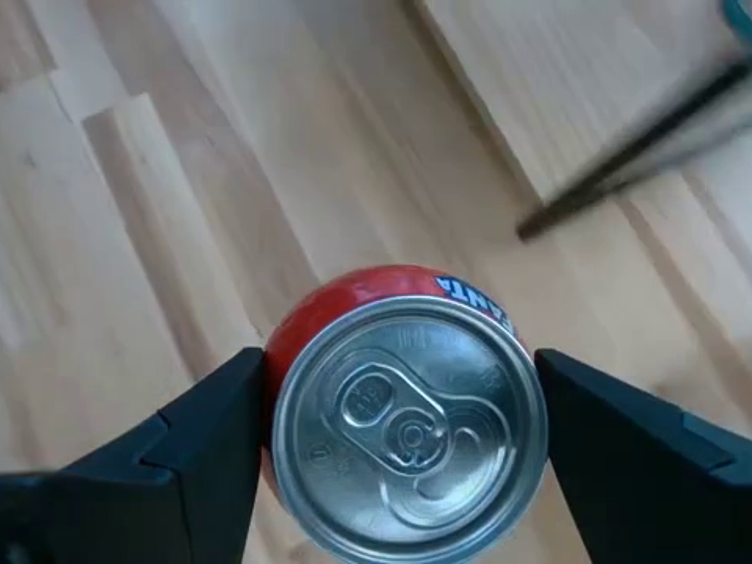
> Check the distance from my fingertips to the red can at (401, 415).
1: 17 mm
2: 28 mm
1
